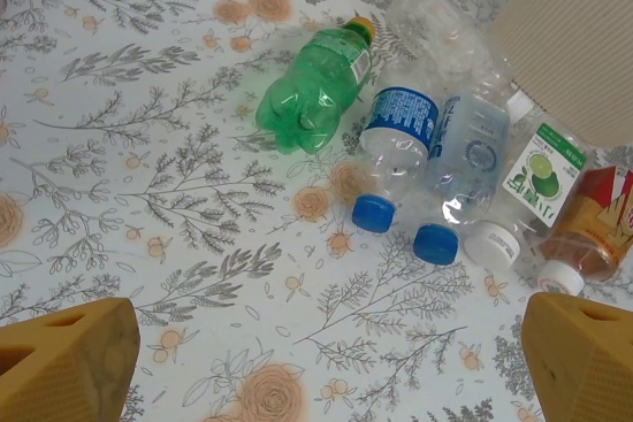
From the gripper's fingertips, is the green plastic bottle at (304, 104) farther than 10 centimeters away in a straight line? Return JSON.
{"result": true}
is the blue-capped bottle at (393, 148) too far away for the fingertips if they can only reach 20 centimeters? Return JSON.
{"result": true}
